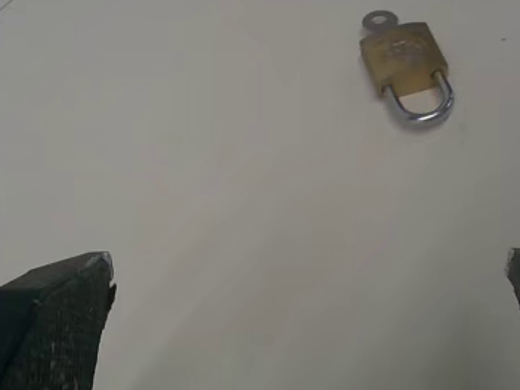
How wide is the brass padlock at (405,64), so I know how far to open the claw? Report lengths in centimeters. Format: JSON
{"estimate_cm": 2.3}
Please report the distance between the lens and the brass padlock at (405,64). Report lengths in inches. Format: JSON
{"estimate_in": 7.3}
